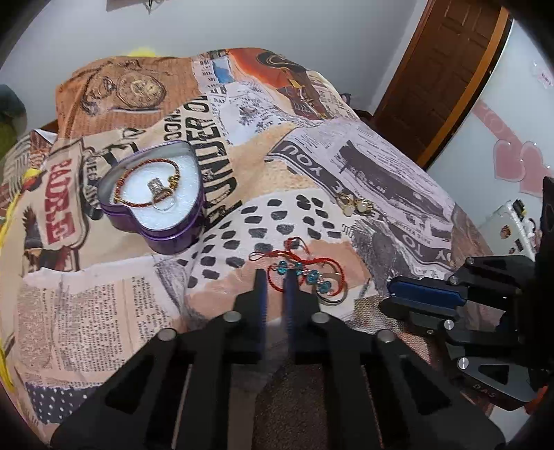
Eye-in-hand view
Q1. Could you estimate how far pixel (224, 276) is from the camera? I need it in cm. Return JSON.
A1. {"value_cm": 11.6}

Q2. Can you tell how far pixel (365, 343) is from the camera? I need it in cm. Return JSON.
A2. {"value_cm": 6.2}

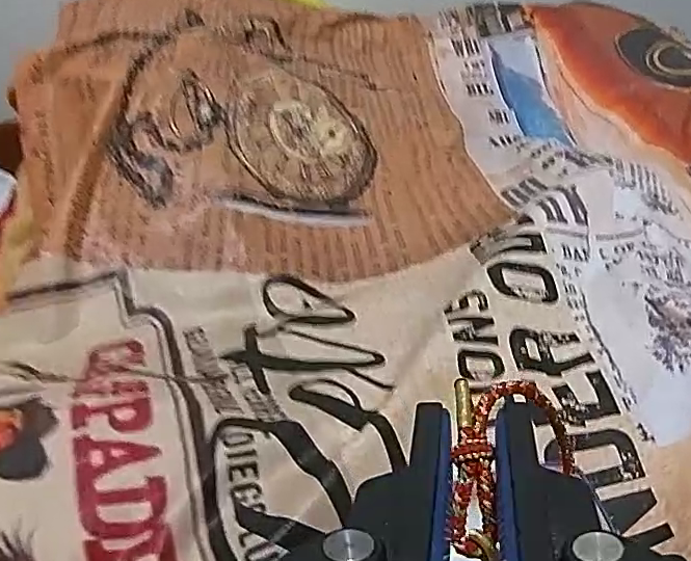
Q3. Could you estimate how far pixel (641, 159) is from the camera? I need it in cm. Return JSON.
A3. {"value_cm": 51.4}

Q4. Can you tell how far pixel (155, 242) is from the camera? I need it in cm. Return JSON.
A4. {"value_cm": 41.9}

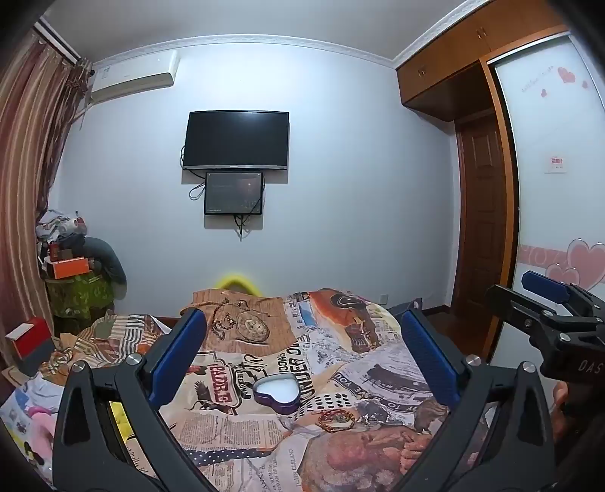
Q5. Could you estimate how far pixel (120, 307) is from the camera? I need it in cm. Return JSON.
A5. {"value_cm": 139.4}

Q6. Can you tell how far pixel (272, 256) is from the camera? I need it in cm. Return JSON.
A6. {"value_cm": 165.0}

